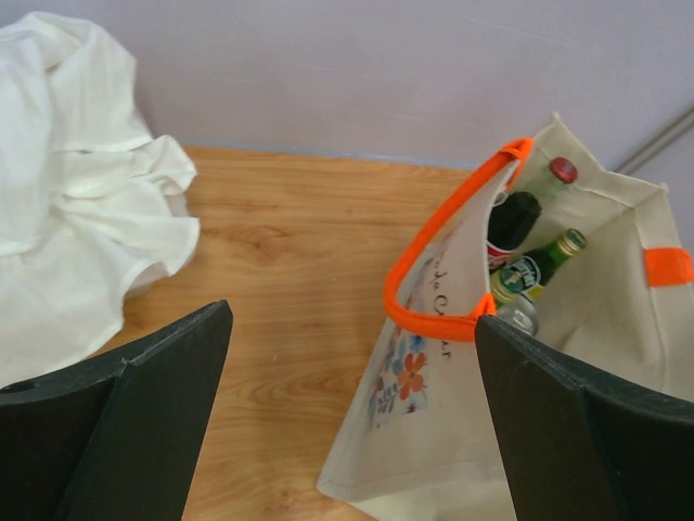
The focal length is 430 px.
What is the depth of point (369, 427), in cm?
39.8
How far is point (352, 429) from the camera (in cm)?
43.5
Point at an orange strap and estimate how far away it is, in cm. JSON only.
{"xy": [668, 265], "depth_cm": 36.9}
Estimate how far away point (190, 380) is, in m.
0.113
